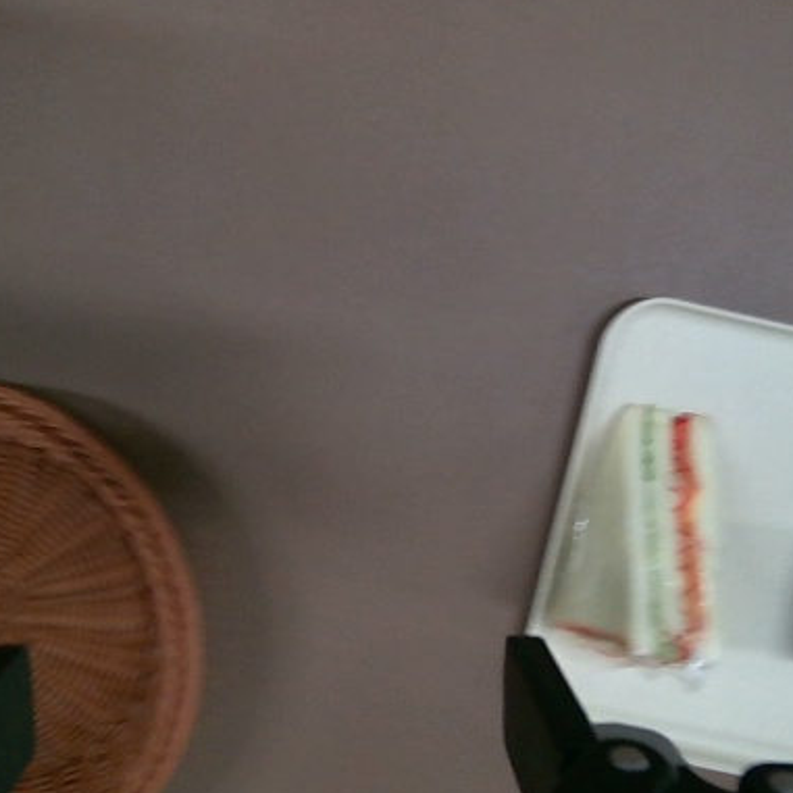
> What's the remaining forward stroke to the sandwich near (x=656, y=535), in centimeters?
28.3
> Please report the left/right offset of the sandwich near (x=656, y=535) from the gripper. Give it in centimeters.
right: 17.2
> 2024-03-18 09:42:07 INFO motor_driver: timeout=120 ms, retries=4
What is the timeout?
120 ms
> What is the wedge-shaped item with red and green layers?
A wrapped sandwich
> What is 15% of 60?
15% of 60 is 9.
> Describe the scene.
A plain grey-brown surface fills most of the view, with a round brown basket partly visible at the left. On the right, a wrapped sandwich lies on a pale item with rounded corners that runs out of frame. Dark gripper parts show along the bottom edge.
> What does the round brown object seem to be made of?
Woven wicker
